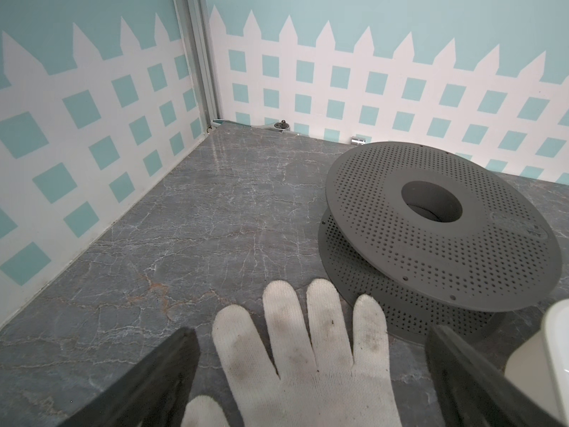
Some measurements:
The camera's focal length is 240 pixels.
Question: Do you know how far the fingertips are from the white glove at (318, 385)?
Options: 9.3 centimeters | 2.0 centimeters | 0.9 centimeters | 4.3 centimeters
Answer: 9.3 centimeters

